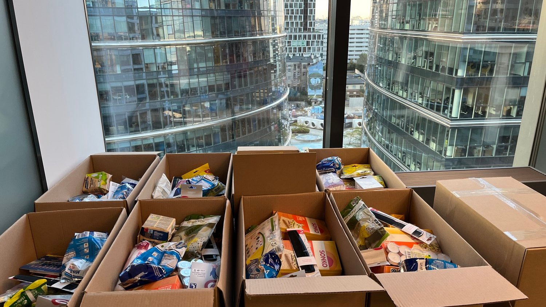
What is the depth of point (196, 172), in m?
1.925
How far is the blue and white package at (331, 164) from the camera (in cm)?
192.7
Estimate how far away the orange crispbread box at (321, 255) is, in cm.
130.2
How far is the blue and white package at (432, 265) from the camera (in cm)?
118.3
